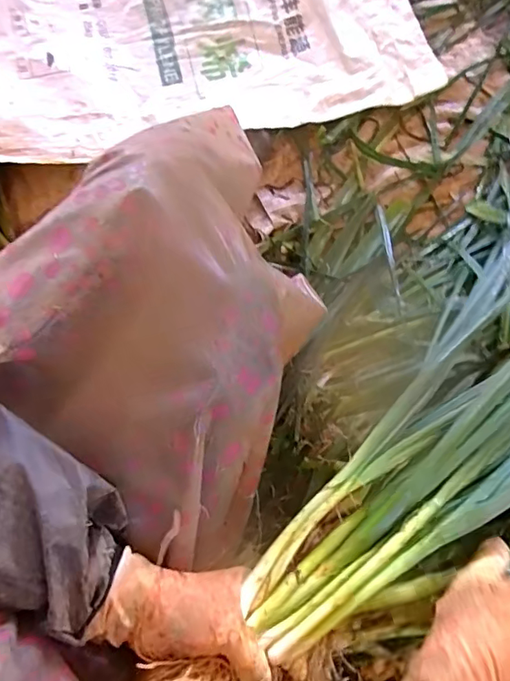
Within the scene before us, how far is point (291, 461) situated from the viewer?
2.005ft

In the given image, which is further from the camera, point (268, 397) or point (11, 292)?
point (268, 397)

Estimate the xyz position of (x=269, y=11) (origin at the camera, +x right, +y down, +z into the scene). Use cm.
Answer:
(2.9, -56.4, 87.6)

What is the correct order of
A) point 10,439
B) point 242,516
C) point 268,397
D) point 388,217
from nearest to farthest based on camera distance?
point 10,439, point 268,397, point 242,516, point 388,217

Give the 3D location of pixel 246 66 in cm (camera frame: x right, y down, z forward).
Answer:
(-1.1, -46.6, 86.8)

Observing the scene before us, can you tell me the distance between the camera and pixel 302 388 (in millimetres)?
655

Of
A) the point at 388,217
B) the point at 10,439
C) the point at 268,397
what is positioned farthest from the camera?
the point at 388,217

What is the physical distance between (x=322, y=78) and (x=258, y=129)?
0.160 m

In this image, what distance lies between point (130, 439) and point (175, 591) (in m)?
0.112

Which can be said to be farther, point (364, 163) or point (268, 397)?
point (364, 163)

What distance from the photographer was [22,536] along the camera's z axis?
333 mm

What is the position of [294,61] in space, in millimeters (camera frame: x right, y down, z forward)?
(70, -475, 865)

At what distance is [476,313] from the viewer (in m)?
0.529

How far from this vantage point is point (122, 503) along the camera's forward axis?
372 millimetres

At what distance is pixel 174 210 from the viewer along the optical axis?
0.375 m

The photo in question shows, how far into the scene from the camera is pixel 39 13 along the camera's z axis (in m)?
0.883

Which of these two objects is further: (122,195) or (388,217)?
(388,217)

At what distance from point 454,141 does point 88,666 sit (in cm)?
83.3

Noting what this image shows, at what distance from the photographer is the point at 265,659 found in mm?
357

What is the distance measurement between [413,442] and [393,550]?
0.294 feet

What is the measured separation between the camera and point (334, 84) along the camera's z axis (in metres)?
0.840

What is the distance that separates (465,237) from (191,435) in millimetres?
570

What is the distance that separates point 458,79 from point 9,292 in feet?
2.621
